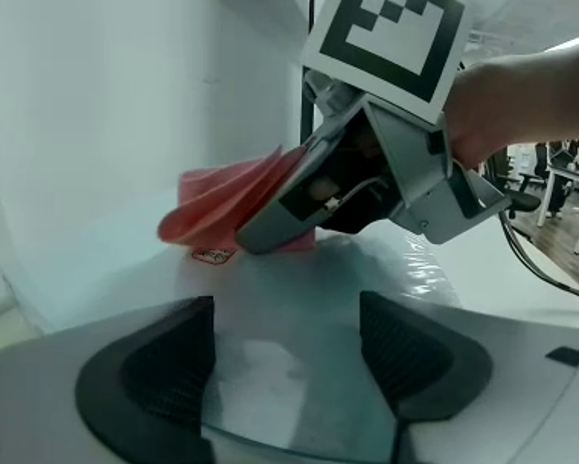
[request] How far is the sheet at [297, 275] from me, looking through this camera? A rough figure will do.
[reply] 13 cm
[request] depth of the cloth at [229, 203]
A rough figure will do.
[reply] 15 cm
[request] I'm trying to figure out how much farther back the surface at [143, 153] is than the surface at [111, 157]. Any idea? A rough figure will do.
[reply] 7 cm
[request] What depth would a depth sensor at the camera report for the surface at [486, 74]? A rough figure will do.
[reply] 9 cm
[request] camera to the surface at [247, 350] distance pls
A rough figure will do.
[reply] 9 cm
[request] Of the surface at [375, 57] and the surface at [342, 194], which one is farther from the camera?
[reply] the surface at [342, 194]
[request] is the surface at [142, 75] further away than 20 cm from cam
[reply] yes
[request] Calculate the distance from the sheet at [297, 275] to the cloth at [229, 203]. A rough figure will do.
[reply] 6 cm
